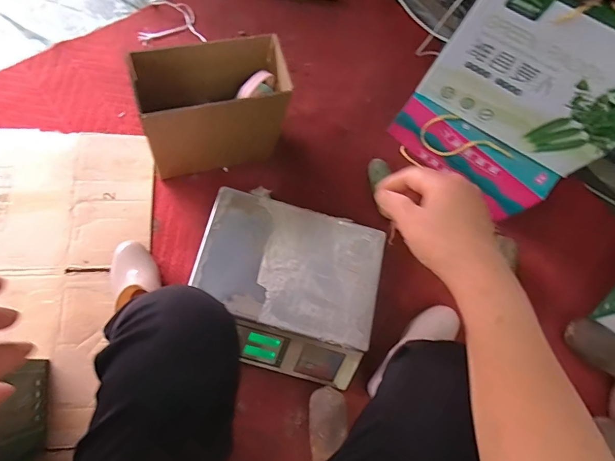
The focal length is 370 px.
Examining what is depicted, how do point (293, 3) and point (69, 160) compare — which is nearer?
point (69, 160)

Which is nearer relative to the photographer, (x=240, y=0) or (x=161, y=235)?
(x=161, y=235)

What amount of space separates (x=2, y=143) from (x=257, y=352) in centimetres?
69.6

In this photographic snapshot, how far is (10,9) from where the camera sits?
2.841ft

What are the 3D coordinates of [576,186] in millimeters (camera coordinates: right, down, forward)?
(648, -106, 990)

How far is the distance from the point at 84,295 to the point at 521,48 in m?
0.898

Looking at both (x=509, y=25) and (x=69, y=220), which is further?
(x=69, y=220)

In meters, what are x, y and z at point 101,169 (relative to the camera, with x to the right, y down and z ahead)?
(-0.447, -0.132, 0.763)

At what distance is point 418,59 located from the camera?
3.225 ft

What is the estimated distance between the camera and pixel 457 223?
286mm

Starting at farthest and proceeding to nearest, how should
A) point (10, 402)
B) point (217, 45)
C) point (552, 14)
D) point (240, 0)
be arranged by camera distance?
1. point (240, 0)
2. point (217, 45)
3. point (552, 14)
4. point (10, 402)

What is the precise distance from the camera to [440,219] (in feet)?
0.971

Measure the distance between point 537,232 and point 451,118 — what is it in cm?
38.1

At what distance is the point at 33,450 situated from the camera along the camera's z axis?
579 millimetres

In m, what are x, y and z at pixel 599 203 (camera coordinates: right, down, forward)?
(0.698, -0.064, 0.989)

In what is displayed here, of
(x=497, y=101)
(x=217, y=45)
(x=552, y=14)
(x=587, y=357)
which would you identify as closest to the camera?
(x=552, y=14)

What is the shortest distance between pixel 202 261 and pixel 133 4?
2.509ft

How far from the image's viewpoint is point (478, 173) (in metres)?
0.841

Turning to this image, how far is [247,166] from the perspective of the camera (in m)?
0.807

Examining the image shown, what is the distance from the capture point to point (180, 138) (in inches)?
26.02

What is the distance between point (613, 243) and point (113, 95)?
122.5 centimetres

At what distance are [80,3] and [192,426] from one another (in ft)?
3.573

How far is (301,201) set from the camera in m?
0.881
